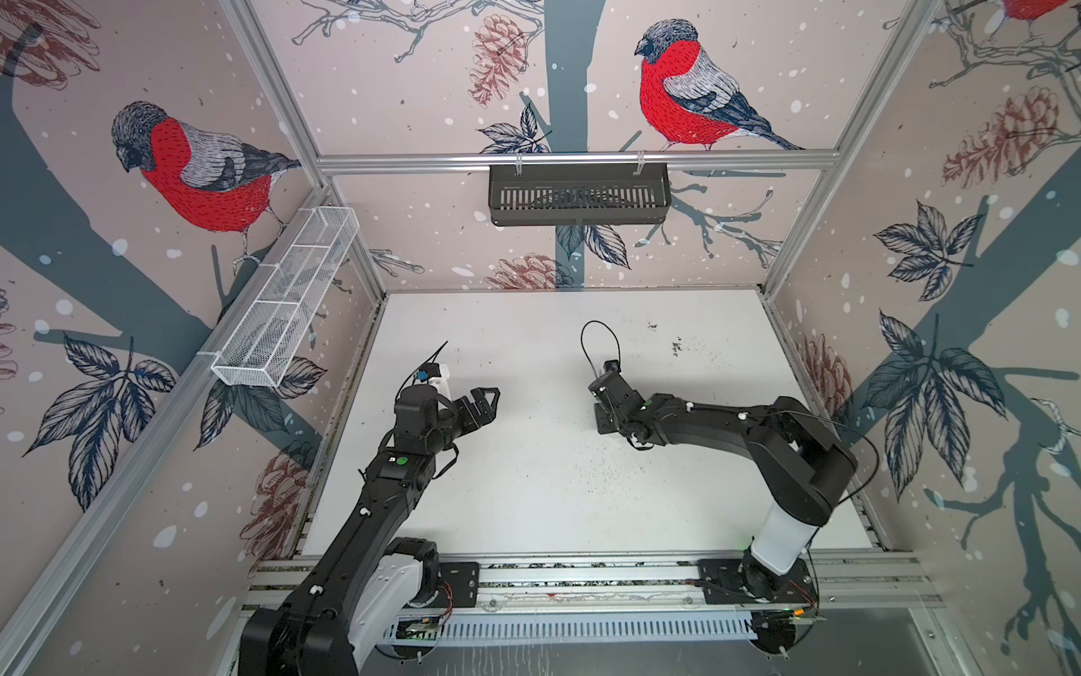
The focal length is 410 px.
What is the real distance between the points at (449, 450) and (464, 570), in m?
0.238
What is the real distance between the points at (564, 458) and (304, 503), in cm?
58.6
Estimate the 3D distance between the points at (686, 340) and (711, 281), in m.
0.273
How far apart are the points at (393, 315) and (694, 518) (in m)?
0.958
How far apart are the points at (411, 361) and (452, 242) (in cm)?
35.3
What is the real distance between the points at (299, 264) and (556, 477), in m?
0.719
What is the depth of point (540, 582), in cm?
76.5
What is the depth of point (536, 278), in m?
1.276
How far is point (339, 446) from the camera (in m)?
0.942
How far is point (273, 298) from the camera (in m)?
0.787
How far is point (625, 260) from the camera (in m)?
1.230
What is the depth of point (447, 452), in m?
0.721
